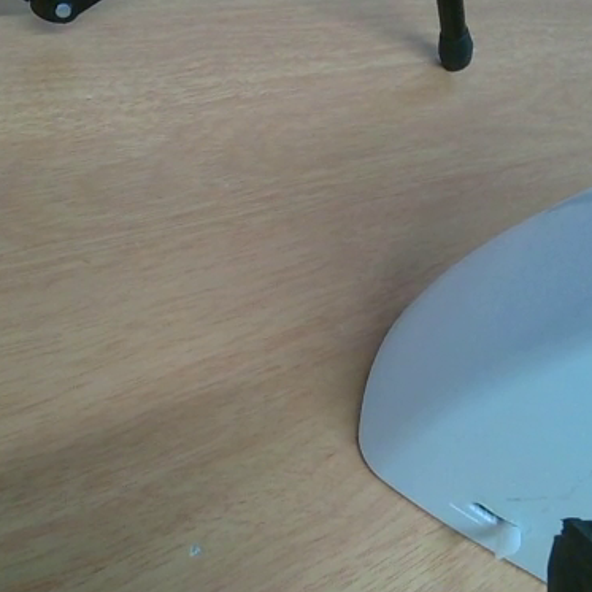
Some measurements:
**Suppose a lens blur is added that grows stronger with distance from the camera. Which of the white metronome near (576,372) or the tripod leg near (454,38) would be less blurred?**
the white metronome

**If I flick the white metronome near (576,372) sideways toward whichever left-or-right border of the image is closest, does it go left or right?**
right

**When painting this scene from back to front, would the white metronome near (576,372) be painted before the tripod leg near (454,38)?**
no

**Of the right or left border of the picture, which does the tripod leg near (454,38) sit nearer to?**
right

